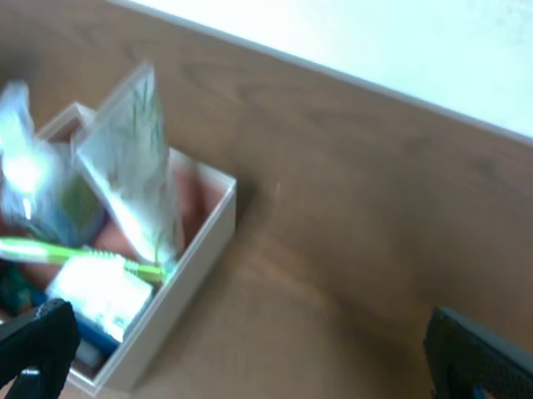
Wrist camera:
does the gripper need to shift right to line up with the packet at (119, 145) no
wrist view, how much up or down to line the jaws with the packet at (119, 145)? Go 0.9 cm up.
How far forward until the jaws are level with the packet at (119, 145)? About 14.6 cm.
